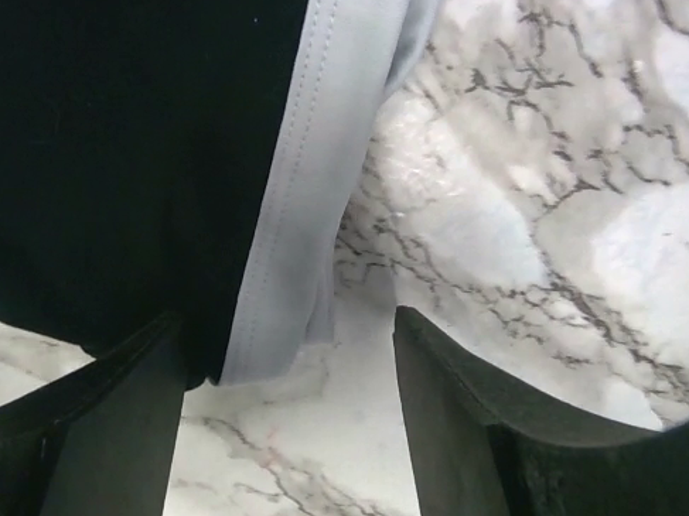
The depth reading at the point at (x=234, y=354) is 15 cm.
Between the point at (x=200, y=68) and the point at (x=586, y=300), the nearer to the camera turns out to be the point at (x=200, y=68).
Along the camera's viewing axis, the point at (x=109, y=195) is 13 cm out.
